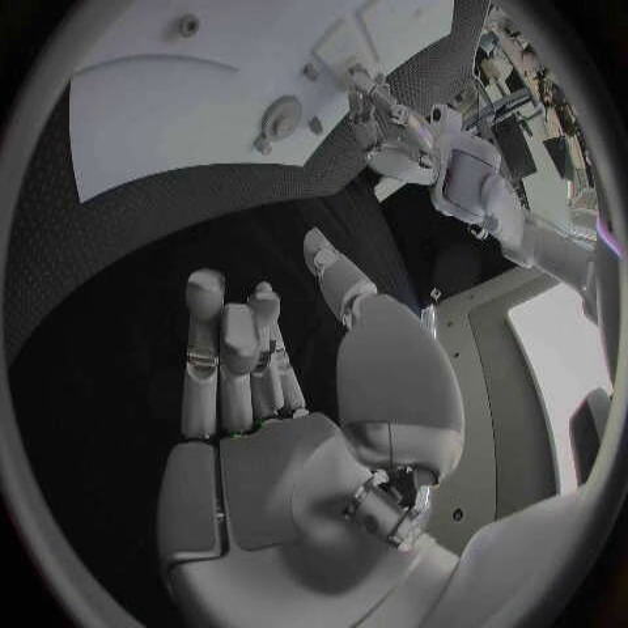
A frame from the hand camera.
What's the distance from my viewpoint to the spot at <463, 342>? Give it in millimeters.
1582 mm
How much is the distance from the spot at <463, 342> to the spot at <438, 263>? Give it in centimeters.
106.2 cm
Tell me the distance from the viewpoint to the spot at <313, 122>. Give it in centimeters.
22.5 cm
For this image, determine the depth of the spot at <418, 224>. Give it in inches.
84.5 in
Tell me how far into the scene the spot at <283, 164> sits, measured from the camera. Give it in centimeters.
30.8 cm
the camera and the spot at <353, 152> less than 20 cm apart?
no
